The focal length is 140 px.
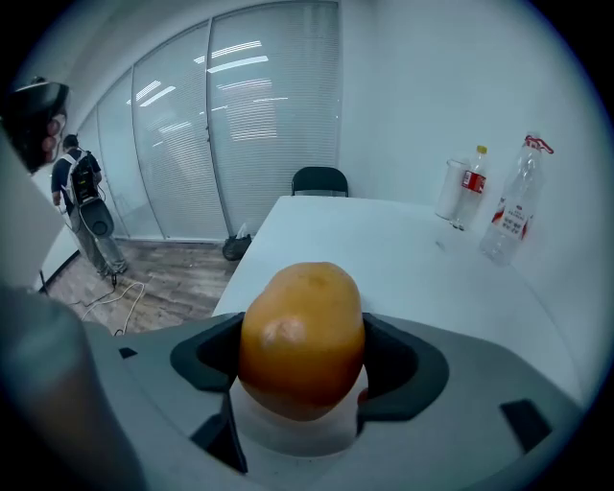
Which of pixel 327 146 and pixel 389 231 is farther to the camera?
pixel 327 146

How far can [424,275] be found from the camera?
197 millimetres

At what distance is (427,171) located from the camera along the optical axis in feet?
1.508

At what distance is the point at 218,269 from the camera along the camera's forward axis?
1245 millimetres

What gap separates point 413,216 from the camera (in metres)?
0.372

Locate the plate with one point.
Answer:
(288, 436)

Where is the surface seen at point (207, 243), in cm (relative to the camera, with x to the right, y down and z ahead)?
(-120.6, -0.1, 157.4)

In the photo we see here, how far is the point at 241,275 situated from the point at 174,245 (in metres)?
2.117

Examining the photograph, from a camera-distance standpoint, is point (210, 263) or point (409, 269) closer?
point (409, 269)

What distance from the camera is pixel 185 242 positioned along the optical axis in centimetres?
158.1

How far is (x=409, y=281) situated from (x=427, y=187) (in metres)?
0.525

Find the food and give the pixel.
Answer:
[301,340]

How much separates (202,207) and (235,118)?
98.7 centimetres

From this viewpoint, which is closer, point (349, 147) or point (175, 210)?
point (349, 147)

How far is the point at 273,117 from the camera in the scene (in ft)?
3.109

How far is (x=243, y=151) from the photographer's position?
1.102 m

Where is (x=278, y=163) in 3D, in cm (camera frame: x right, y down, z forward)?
(-24.3, -70.1, 116.8)

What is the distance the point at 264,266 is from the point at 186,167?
5.606 feet

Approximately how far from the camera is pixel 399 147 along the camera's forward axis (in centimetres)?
62.2
